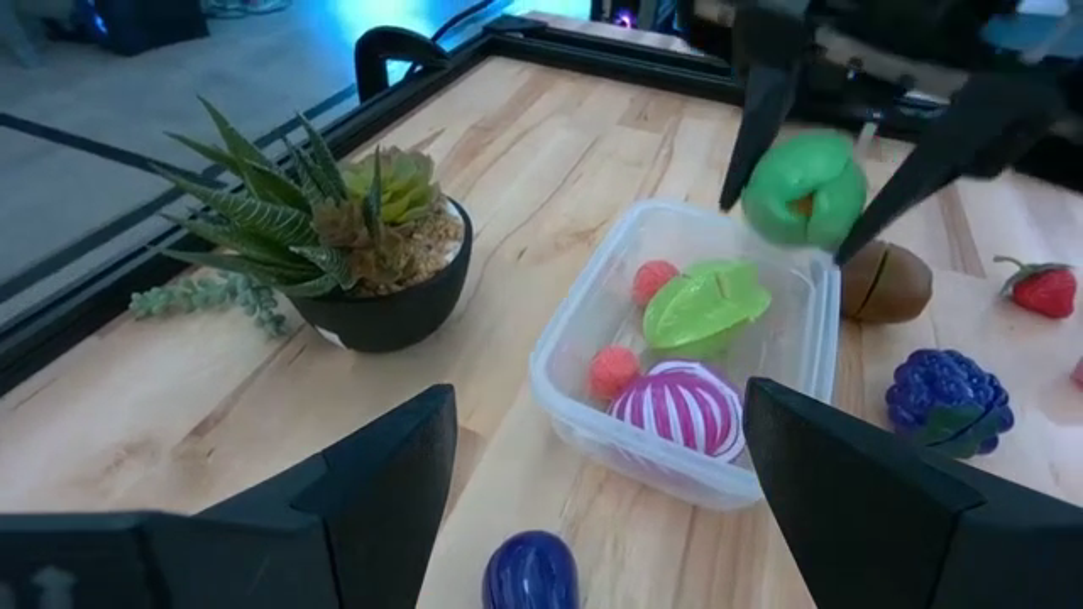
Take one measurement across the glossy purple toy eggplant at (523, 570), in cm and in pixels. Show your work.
Physical size ~ 3.3 cm
Edge pixels: (486, 570), (576, 570)
Apparent size = 576 - 486 = 90 px
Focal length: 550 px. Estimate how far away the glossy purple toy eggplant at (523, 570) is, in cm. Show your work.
Depth = focal length * physical size / apparent size = 550 * 3.3 / 90 = 20.2 cm
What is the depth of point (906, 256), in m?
0.323
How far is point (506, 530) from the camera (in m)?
0.234
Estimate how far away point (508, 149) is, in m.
0.479
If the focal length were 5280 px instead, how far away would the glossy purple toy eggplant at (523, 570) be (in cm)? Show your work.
Depth = focal length * physical size / apparent size = 5280 * 3.3 / 90 = 193.6 cm
